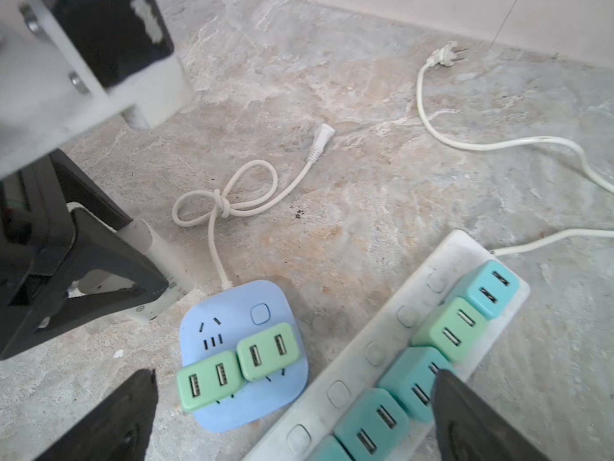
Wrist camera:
Query: Estimate the sideways and vertical offset of the white plug at column 322, row 134 from the gripper's line of sight.
A: 39mm to the right, 9mm up B: 39mm to the left, 9mm up
Result: A
Query: Tell me whether the blue power strip at column 250, row 306 is left or right of the end effector.
A: left B: right
Result: A
Query: Current distance from fingertips to the long white power strip at column 363, row 361?
A: 121mm B: 171mm C: 85mm D: 242mm
Result: B
Query: Where along the depth axis is the blue power strip at column 250, row 306, counting from the camera?
A: 258mm B: 478mm
Result: A
Query: How far should I advance the hand so its fingertips are level with the white plug at column 322, row 134?
A: 1660mm B: 302mm C: 940mm D: 533mm
Result: B
